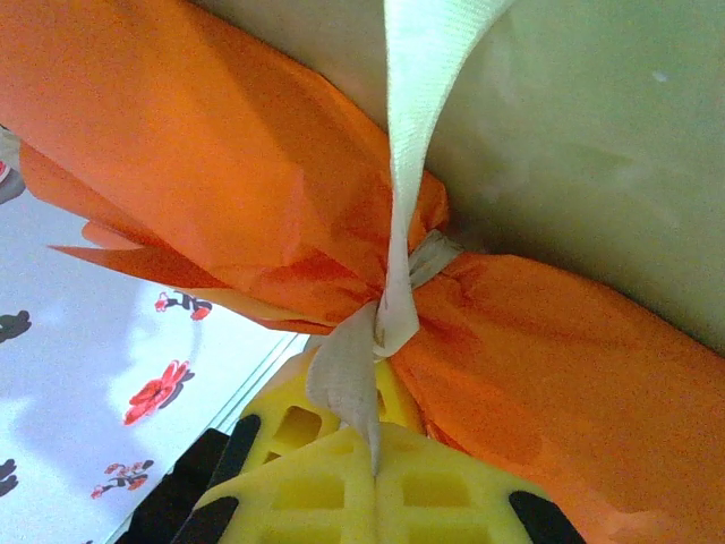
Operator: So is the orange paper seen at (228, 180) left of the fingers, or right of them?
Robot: left
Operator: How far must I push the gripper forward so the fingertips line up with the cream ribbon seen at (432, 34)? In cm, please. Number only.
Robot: 0.6
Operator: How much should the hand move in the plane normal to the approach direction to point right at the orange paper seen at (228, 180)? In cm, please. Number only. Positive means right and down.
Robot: [-3.7, -4.6]
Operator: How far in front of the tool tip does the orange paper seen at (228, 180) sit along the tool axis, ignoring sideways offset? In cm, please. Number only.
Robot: 4.4
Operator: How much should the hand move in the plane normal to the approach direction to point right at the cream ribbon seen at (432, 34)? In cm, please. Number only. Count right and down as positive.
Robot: [0.8, -7.7]
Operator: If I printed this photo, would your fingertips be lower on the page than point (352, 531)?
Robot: no
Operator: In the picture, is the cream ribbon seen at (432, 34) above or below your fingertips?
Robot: above
